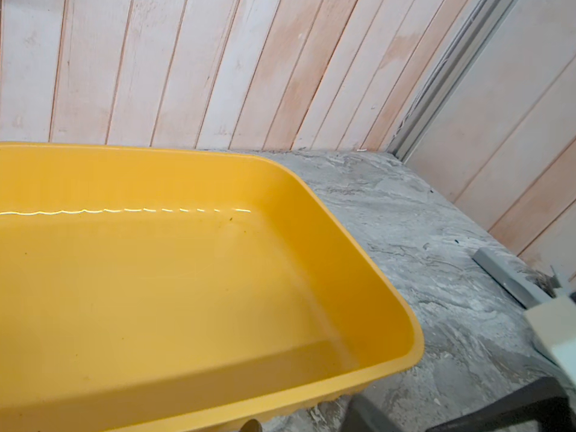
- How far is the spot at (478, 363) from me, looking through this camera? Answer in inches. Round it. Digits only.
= 20
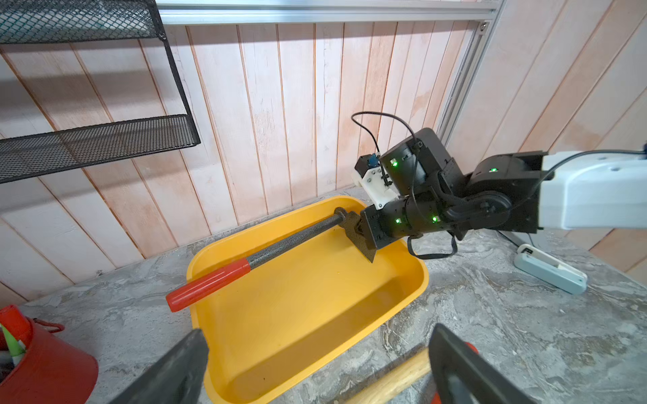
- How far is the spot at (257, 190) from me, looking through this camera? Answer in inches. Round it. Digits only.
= 21
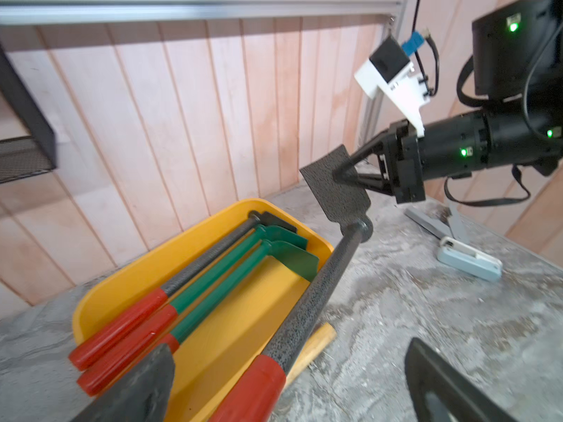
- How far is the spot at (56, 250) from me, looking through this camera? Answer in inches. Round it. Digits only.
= 16
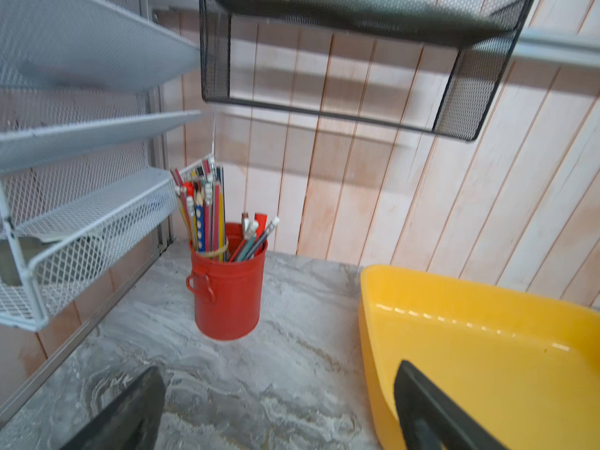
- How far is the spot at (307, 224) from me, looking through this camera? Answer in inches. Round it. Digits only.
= 20
